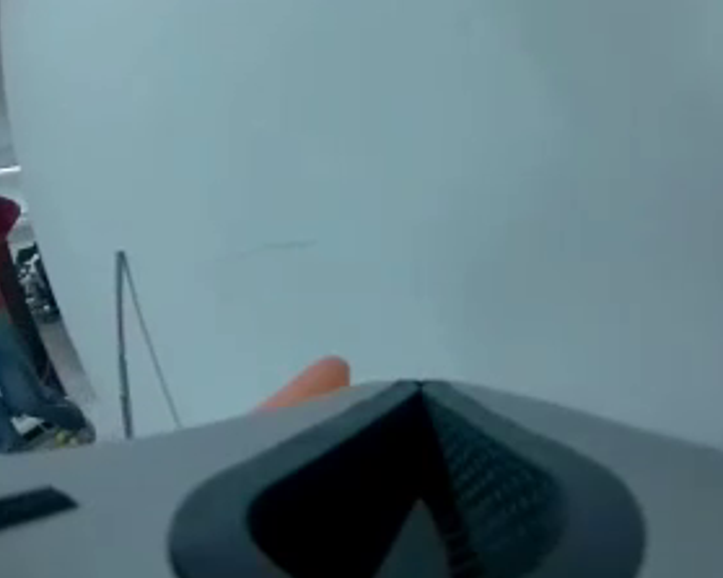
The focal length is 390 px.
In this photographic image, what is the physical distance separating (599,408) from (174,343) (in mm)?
1016

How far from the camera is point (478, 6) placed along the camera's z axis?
42.0 centimetres

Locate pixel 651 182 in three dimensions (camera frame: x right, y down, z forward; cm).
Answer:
(37.9, -12.3, 41.3)

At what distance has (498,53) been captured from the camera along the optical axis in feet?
1.43

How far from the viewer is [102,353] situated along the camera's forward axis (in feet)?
4.60

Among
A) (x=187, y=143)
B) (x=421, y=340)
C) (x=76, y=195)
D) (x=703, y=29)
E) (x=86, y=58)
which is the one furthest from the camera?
(x=76, y=195)

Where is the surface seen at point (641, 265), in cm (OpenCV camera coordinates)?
(38.3, -1.5, 46.2)

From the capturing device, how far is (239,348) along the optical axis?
0.93 m

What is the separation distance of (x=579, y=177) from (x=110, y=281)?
1.28 metres

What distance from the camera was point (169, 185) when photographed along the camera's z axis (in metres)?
0.84

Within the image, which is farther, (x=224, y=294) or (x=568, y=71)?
(x=224, y=294)

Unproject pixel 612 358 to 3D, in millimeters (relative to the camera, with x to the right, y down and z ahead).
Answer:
(373, 123, 533)

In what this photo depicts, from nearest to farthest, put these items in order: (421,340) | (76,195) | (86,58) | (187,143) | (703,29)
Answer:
(703,29)
(421,340)
(187,143)
(86,58)
(76,195)

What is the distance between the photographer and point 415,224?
0.59 m

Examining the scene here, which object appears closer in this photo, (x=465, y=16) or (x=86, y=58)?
(x=465, y=16)

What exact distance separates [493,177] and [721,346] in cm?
43.4

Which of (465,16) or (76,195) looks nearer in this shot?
(465,16)

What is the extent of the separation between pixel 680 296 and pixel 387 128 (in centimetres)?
50.1

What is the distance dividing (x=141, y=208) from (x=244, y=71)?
0.49 metres

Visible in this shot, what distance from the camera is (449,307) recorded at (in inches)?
24.62

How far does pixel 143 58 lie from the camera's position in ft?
2.45

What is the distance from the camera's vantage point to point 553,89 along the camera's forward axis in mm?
424

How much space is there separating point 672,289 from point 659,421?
0.774ft
